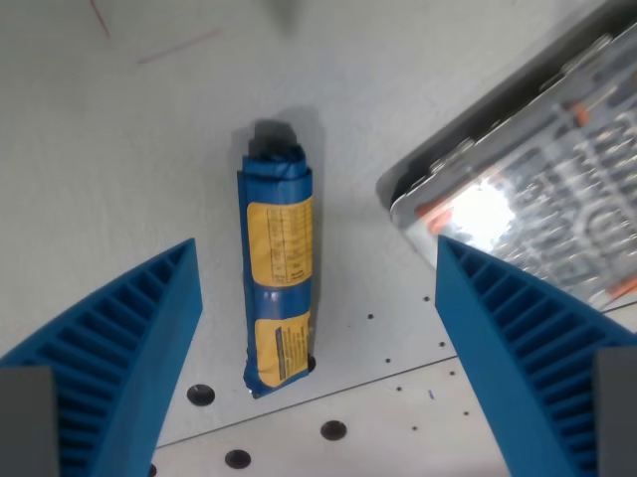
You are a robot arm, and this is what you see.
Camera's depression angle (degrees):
64°
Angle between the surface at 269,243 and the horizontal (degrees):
16°
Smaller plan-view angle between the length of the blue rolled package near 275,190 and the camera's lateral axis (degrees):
89°
